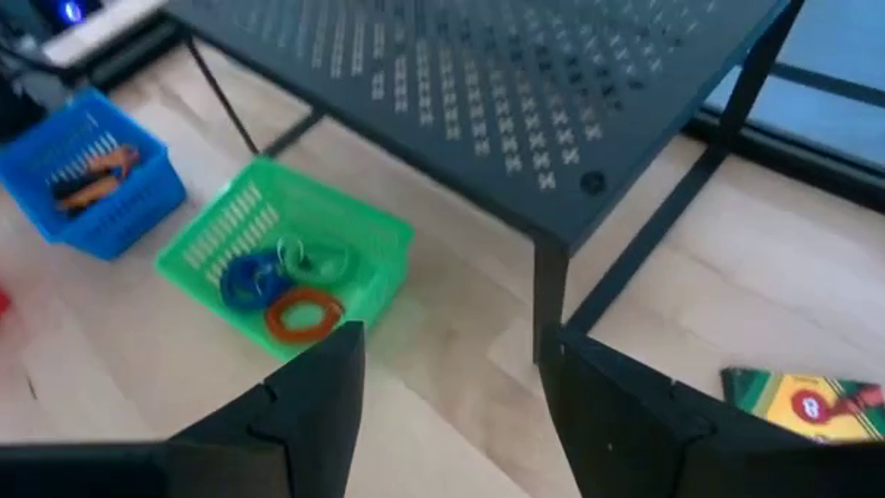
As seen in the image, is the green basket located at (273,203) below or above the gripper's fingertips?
The green basket located at (273,203) appears above the gripper's fingertips in the image.
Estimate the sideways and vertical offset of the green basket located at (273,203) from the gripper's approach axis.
Move 12.5 centimeters left and 3.5 centimeters down.
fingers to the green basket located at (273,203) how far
It measures 31.0 centimeters.
